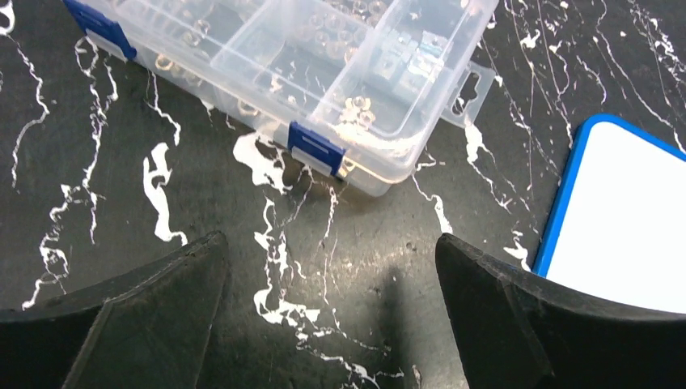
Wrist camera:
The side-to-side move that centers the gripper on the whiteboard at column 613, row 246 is 6.3 in to the right.
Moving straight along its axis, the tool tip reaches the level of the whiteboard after 0.9 in.
